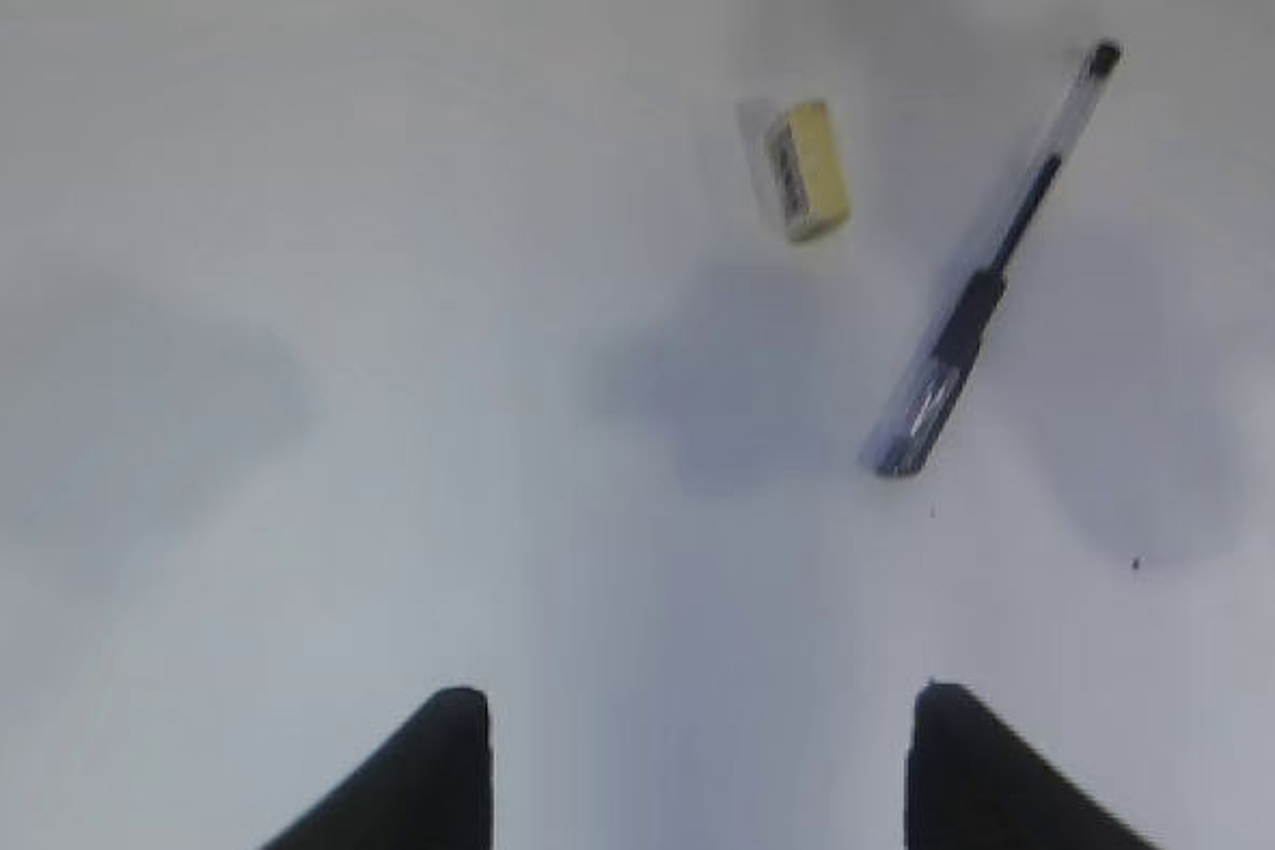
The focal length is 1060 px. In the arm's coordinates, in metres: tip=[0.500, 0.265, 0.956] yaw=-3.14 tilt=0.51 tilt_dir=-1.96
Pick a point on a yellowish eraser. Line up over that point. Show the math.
Yellowish eraser: at (803, 156)
Where the gripper would land: (555, 660)
Offset right in the image: about 0.062 m
Offset up in the image: about 0.139 m
Image right, in the arm's axes = (cos(yaw), sin(yaw)) = (cos(-3.14), sin(-3.14)) = (-1.000, -0.002)
Image up, in the arm's axes = (-sin(yaw), cos(yaw)) = (0.002, -1.000)
Move = offset right * image right + offset up * image up = 0.062 * (-1.000, -0.002) + 0.139 * (0.002, -1.000) = (-0.062, -0.139) m
Goal = tip + move = (0.500, 0.265) + (-0.062, -0.139) = (0.438, 0.126) m
Distance to move = sqrt((-0.062)^2 + (-0.139)^2) = 0.152 m
Already lined up (within 0.02 m)? 0.152 >= 0.02, so no
